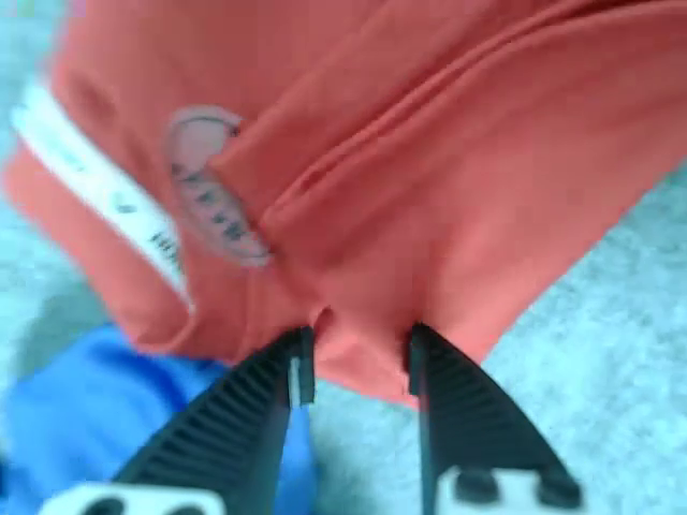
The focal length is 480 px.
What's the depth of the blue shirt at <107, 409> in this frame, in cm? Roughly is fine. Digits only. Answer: 15
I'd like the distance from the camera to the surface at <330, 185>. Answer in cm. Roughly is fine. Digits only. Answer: 12
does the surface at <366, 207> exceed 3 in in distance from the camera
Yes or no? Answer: yes
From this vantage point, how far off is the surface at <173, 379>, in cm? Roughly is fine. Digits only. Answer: 14
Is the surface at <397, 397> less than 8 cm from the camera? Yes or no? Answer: no
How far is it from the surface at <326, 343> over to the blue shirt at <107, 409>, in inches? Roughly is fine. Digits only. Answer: 3
